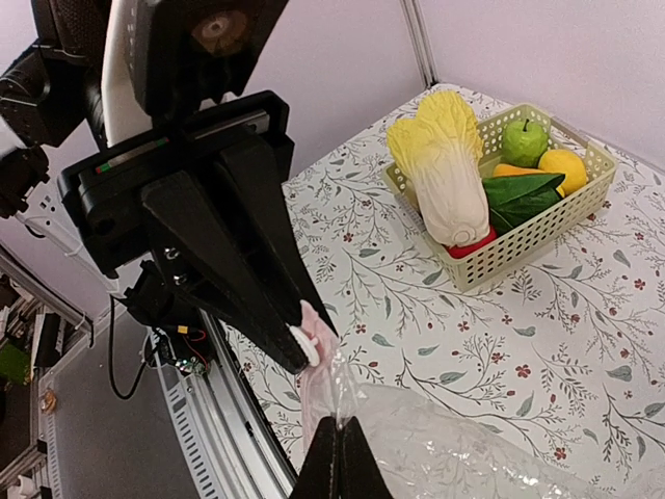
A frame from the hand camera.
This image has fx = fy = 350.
**what is distance of the point at [408, 58] to the camera**
~77.9 cm

**what is distance of the point at [247, 266] to the camera**
~11.3 cm

**what is distance of the point at [409, 471] to the camera**
~31.7 cm

**what is distance of the point at [509, 222] to the camera**
~40.8 cm

